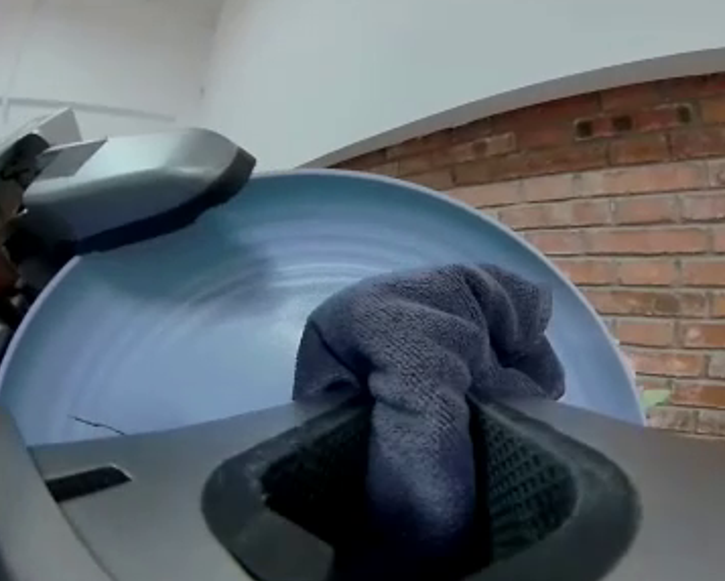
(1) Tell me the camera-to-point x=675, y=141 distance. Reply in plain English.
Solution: Its depth is about 0.35 meters.
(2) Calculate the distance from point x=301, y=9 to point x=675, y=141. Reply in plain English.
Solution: The distance is about 1.47 meters.
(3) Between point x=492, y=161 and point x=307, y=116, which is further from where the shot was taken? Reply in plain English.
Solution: It's point x=307, y=116.
